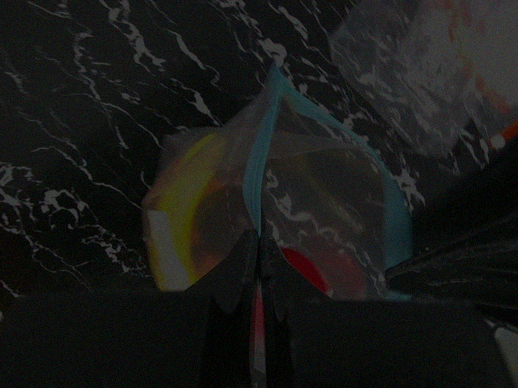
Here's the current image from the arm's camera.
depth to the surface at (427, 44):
470 millimeters.
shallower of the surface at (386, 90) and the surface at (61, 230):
The surface at (61, 230).
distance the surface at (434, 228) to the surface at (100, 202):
323 millimeters.
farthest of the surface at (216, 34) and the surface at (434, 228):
The surface at (216, 34).
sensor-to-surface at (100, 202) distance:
359 millimeters.
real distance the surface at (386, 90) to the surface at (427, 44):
87 millimeters.
